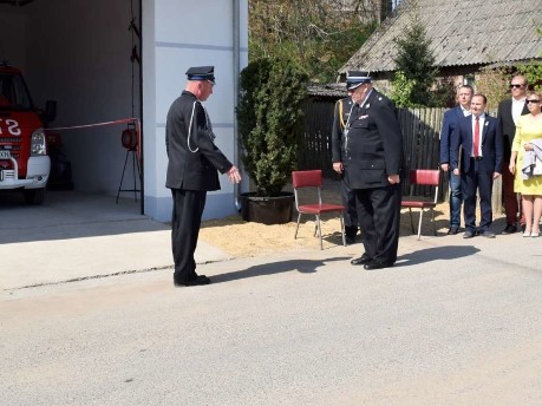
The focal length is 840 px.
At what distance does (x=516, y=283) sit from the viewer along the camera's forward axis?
294 inches

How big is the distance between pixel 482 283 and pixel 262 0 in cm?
1998

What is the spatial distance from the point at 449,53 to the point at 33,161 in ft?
67.5

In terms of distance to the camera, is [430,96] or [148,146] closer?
[148,146]

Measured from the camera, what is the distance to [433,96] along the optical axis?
81.5 feet

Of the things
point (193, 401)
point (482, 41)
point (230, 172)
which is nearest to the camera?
point (193, 401)

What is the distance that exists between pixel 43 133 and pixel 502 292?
25.7 feet

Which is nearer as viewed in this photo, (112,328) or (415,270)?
(112,328)

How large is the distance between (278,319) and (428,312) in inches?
45.9

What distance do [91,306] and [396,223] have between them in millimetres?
3051

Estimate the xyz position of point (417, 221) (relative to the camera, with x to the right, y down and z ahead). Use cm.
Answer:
(207, 26, 1184)

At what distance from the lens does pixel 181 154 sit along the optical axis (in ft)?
25.3

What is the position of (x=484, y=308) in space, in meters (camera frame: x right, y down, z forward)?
(1.68, 0.83, 6.58)

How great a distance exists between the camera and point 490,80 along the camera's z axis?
23.4m

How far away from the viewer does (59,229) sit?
1077cm

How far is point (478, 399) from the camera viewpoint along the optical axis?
461cm

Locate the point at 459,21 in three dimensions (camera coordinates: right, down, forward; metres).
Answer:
(7.14, -6.85, 31.24)

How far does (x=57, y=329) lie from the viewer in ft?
20.7

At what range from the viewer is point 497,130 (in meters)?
10.6

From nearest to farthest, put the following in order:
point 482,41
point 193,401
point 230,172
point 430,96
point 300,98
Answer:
point 193,401 → point 230,172 → point 300,98 → point 430,96 → point 482,41

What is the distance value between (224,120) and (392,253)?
14.3 feet

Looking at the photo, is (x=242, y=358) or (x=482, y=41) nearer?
(x=242, y=358)

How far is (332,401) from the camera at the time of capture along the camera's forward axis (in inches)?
182
